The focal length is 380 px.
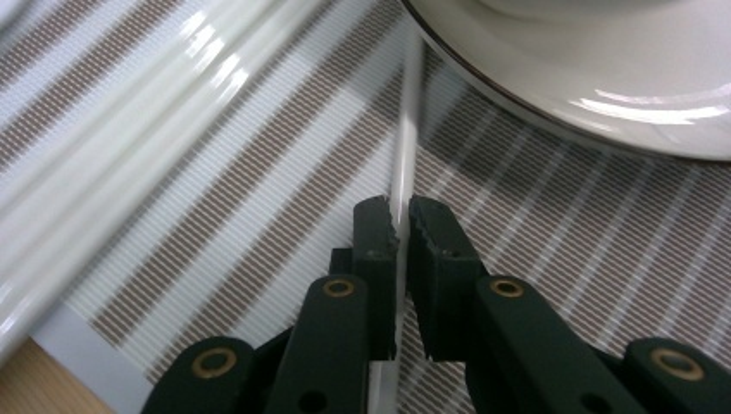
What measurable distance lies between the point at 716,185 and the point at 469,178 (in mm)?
79

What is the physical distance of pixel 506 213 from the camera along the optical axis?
0.115m

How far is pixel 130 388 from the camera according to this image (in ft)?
0.335

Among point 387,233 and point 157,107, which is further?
point 157,107

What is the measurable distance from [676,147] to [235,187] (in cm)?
12.6

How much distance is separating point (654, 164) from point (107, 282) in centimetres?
17.3

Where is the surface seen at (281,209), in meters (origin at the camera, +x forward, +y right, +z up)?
(0.115, -0.025, -0.001)

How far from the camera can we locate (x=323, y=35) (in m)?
0.131

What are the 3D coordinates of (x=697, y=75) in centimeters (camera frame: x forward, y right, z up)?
(12.0, 10.7, 4.2)

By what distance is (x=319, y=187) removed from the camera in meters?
0.117

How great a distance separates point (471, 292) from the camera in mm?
72

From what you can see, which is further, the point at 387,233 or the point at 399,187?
the point at 399,187

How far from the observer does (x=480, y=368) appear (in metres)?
0.067

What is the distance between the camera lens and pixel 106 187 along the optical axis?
0.372 feet

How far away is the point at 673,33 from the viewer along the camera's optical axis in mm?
124

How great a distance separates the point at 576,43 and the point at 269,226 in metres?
0.121
